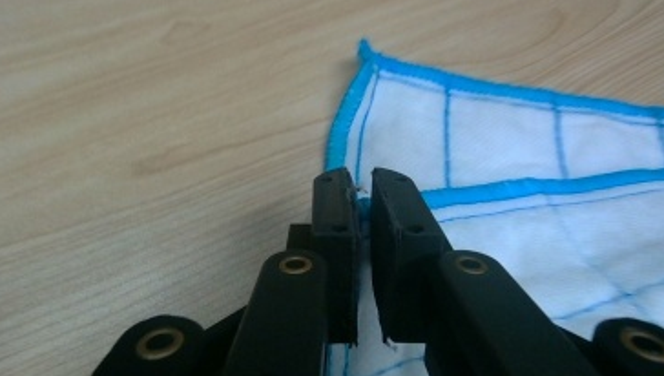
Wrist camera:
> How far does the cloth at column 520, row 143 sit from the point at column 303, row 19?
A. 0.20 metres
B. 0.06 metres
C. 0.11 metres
C.
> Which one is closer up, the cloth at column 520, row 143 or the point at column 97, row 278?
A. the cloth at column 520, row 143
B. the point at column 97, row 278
B.
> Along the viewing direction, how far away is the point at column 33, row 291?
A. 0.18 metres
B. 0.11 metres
B.
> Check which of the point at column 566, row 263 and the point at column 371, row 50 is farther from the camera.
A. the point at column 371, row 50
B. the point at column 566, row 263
A.
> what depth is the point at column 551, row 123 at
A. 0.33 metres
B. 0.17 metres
B.
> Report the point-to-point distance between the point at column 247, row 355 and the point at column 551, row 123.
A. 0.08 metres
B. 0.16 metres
B.
